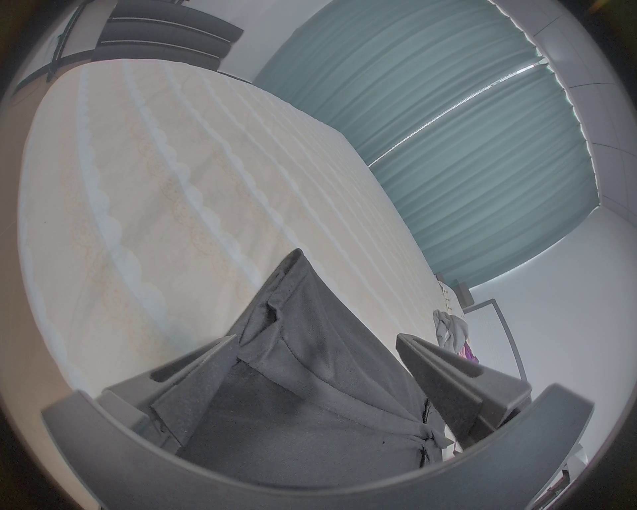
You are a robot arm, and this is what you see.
Which is nearest the camera out of the point at <356, 206> and the point at <367, 142>?
Answer:
the point at <356, 206>
What distance separates the point at <452, 137> from the camera? No need to be exact.
Answer:
104 cm
how far apart the point at <399, 133> and the point at <269, 148>
No need to be exact.
Answer:
153 cm
What's the 3D distance the point at <431, 154> to the point at <216, 348>? No need to be exact.
Answer:
178 cm
Is the point at <431, 154> farther from the camera than the point at <269, 148>?
Answer:
yep
